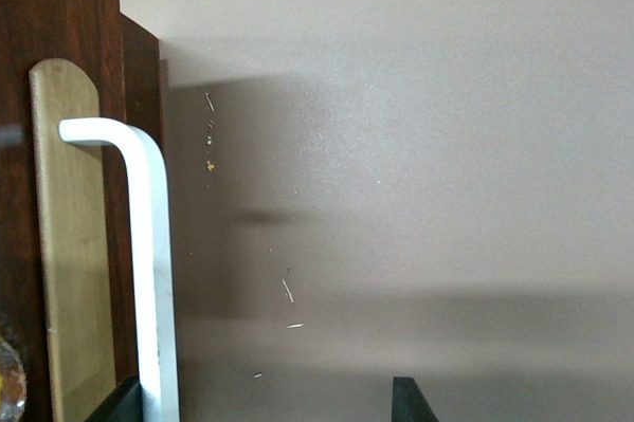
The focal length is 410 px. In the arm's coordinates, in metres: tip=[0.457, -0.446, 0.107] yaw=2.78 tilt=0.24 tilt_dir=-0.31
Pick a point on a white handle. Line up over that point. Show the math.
White handle: pixel (154, 291)
Spot straight below the gripper: (325, 306)
Gap right in the image ≈ -0.028 m
Gap up in the image ≈ 0.046 m
Image right, in the arm's axes = (cos(yaw), sin(yaw)) = (cos(2.78), sin(2.78)) = (-0.935, 0.354)
Image up, in the arm's axes = (-sin(yaw), cos(yaw)) = (-0.354, -0.935)
Move = gap right × image right + gap up × image up = -0.028 × (-0.935, 0.354) + 0.046 × (-0.354, -0.935) = (0.010, -0.053) m
New position = tip + move = (0.457, -0.446) + (0.010, -0.053) = (0.467, -0.499) m
Length of the move = √(0.010² + (-0.053)²) = 0.054 m
Lined up already (within 0.02 m)? 0.054 ≥ 0.02, so no
